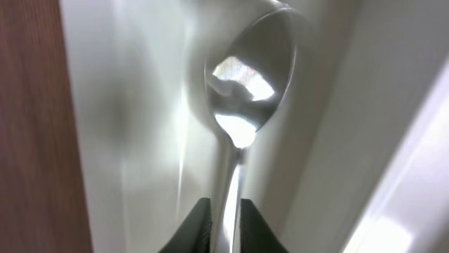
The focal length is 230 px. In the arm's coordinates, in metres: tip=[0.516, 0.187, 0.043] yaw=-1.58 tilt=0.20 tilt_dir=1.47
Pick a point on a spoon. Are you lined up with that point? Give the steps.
Spoon: at (248, 74)
Where the gripper would land: (237, 155)
Offset right in the picture ~ 0.005 m
Offset up in the picture ~ 0.048 m
Picture right, in the arm's axes = (cos(yaw), sin(yaw)) = (cos(-1.58), sin(-1.58)) = (-0.009, -1.000)
Picture up, in the arm's axes = (-sin(yaw), cos(yaw)) = (1.000, -0.009)
Move = offset right * picture right + offset up * picture up = 0.005 * (-0.009, -1.000) + 0.048 * (1.000, -0.009) = (0.048, -0.005) m
New position = tip + move = (0.516, 0.187) + (0.048, -0.005) = (0.564, 0.182) m
Distance to move = sqrt(0.048**2 + (-0.005)**2) = 0.048 m
Lined up (within 0.02 m)? 0.048 >= 0.02, so no
